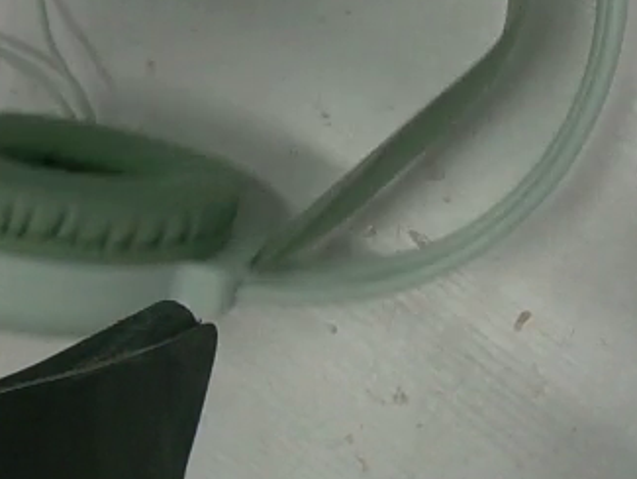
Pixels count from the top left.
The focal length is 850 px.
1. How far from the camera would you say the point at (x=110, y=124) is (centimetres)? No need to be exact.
34 cm
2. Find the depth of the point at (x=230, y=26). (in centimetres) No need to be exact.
31 cm
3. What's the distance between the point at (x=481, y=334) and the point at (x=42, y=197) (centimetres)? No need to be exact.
14 cm
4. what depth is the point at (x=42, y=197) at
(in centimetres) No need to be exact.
24 cm
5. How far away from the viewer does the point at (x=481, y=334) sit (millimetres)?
282 mm
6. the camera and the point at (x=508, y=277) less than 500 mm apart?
Yes
